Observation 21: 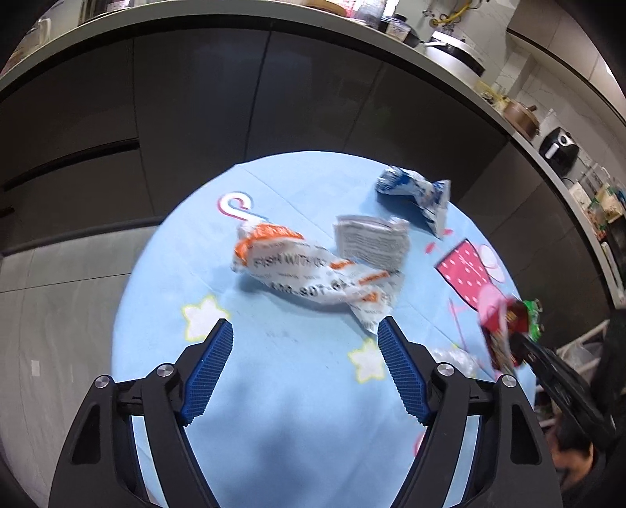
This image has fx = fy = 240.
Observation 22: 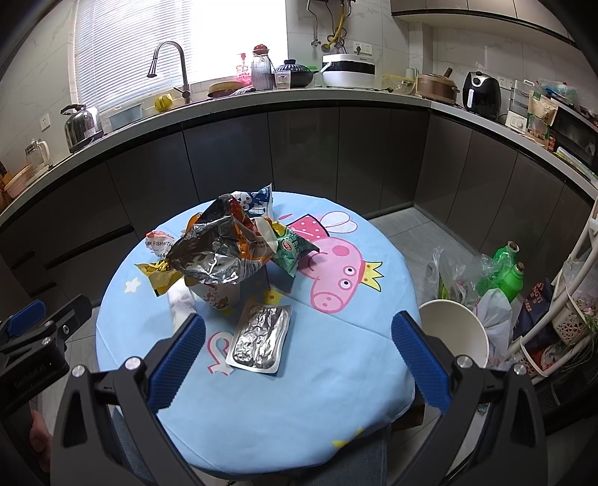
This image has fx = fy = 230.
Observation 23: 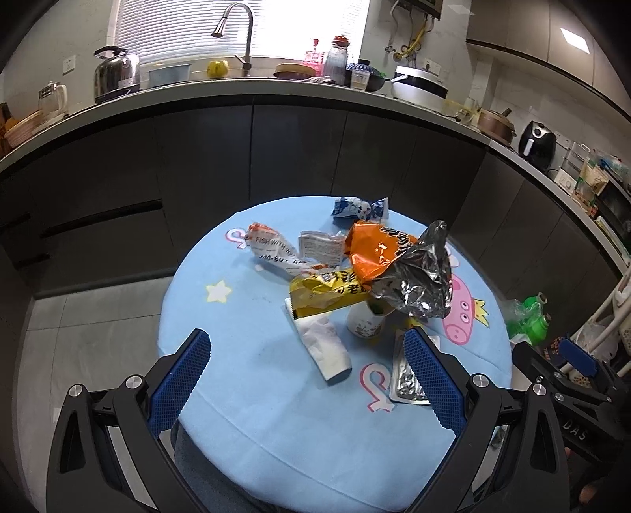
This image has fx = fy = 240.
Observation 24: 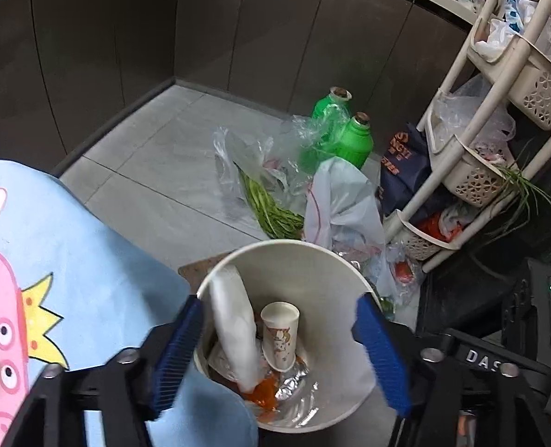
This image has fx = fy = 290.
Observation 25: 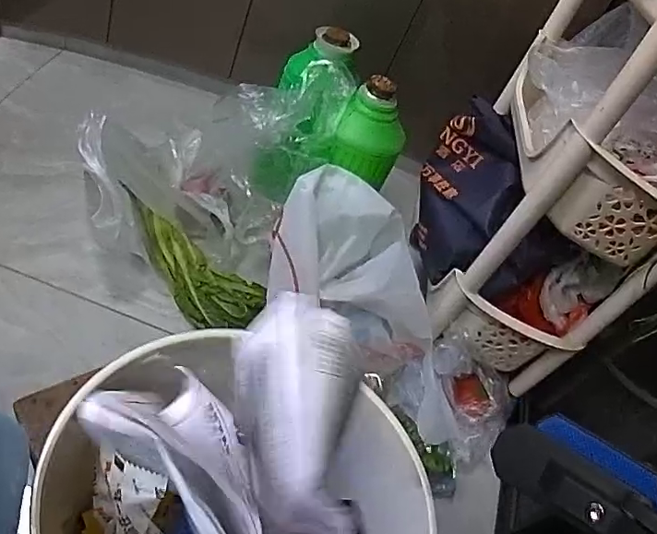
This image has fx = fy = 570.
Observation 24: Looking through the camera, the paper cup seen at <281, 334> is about 37 centimeters away.
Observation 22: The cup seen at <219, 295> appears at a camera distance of 29 centimeters.
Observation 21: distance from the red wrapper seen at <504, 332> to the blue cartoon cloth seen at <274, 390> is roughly 26 centimeters
